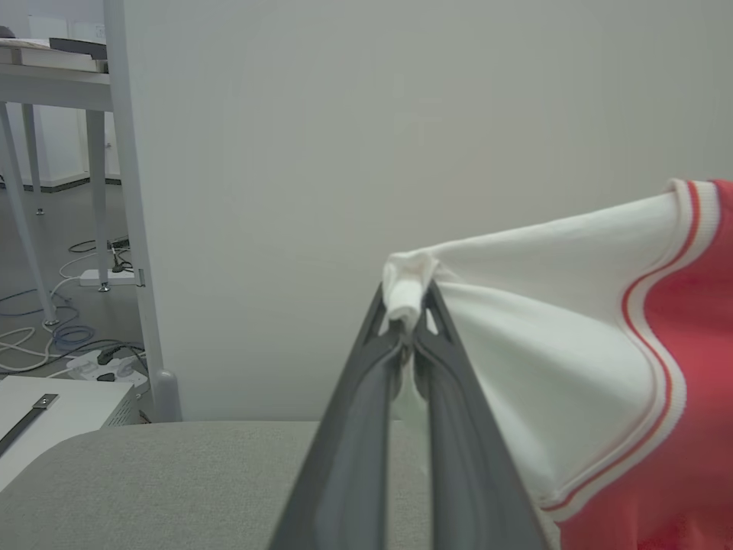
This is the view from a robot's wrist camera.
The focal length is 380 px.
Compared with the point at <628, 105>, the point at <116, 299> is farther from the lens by 92.0 cm.
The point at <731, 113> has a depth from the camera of 49.5 cm.
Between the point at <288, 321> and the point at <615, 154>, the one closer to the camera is the point at <615, 154>.
